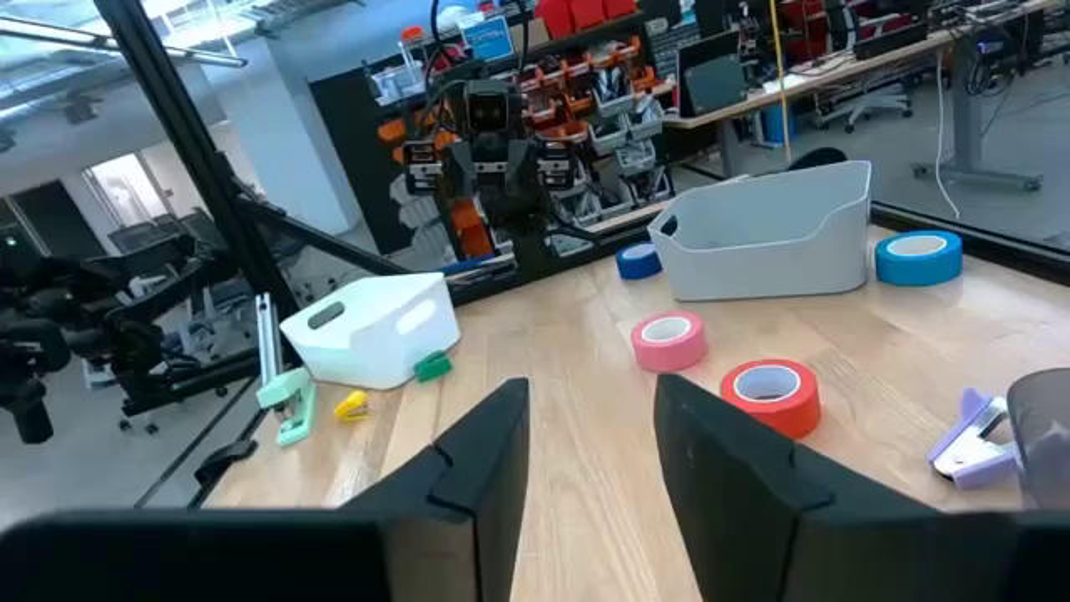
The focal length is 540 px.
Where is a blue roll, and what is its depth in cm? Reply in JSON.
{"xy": [920, 256], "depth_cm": 43.9}
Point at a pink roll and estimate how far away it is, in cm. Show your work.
Pixel: (671, 348)
Endpoints: (633, 351), (703, 334)
Span in pixels = √((703 - 633)² + (351 - 334)²) = 72 px
True span ≈ 5.9 cm
Distance = focal length × true span / span in pixels = 540 × 5.9 / 72 = 44.2 cm
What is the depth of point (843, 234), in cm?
45.0
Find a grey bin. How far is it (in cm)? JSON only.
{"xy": [753, 214], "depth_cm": 60.5}
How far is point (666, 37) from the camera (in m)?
4.018
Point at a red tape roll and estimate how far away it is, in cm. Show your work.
Pixel: (771, 387)
Endpoints: (737, 368), (820, 415)
Span in pixels = √((820 - 737)² + (415 - 368)²) = 95 px
True span ≈ 6.0 cm
Distance = focal length × true span / span in pixels = 540 × 6.0 / 95 = 34.1 cm
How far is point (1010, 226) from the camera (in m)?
2.123
